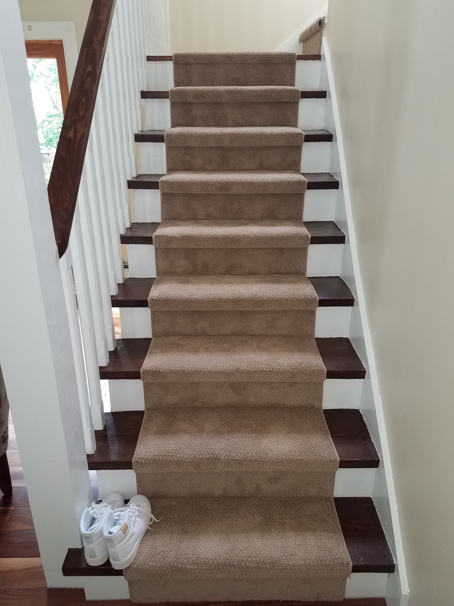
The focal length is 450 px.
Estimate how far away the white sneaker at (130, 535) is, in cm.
151.5
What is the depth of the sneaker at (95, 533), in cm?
153.5
